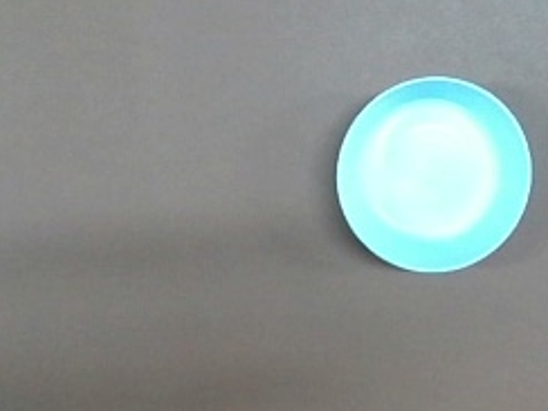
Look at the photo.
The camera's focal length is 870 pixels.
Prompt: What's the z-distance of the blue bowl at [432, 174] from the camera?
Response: about 57.6 centimeters

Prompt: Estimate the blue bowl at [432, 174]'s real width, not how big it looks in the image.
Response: about 12.4 centimeters

